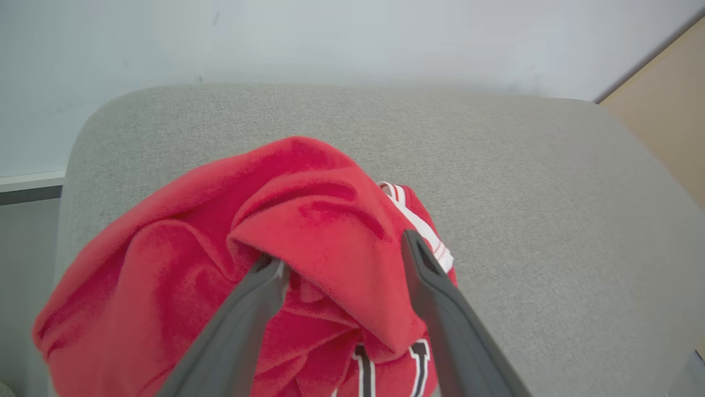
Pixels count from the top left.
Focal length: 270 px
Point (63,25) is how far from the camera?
283 millimetres, roughly.
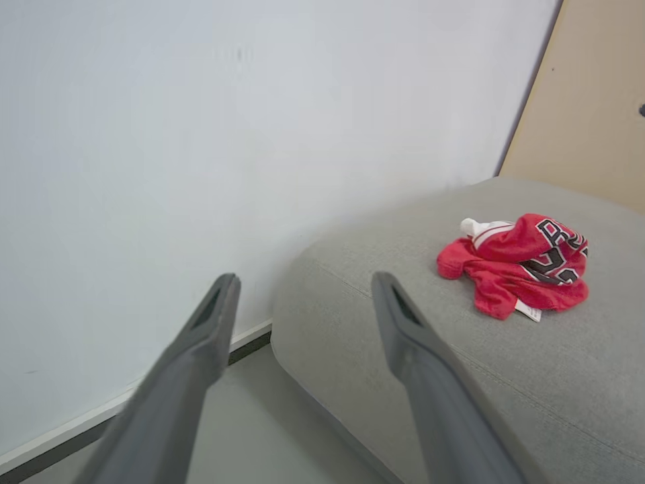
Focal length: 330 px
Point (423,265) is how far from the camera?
509 millimetres, roughly.
